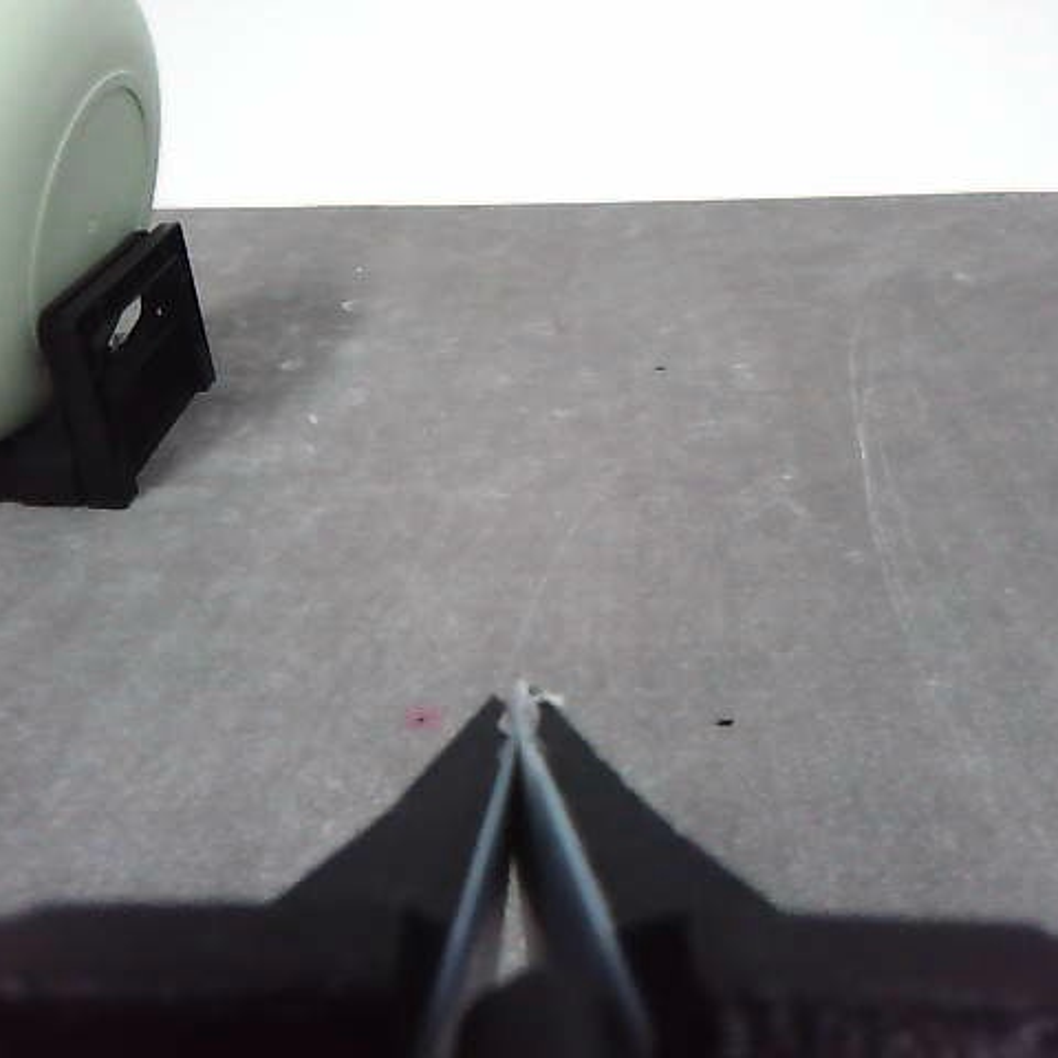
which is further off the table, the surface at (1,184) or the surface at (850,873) surface at (1,184)
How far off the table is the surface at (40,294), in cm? 8
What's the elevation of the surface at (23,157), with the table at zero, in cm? 13
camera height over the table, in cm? 21
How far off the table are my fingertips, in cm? 11
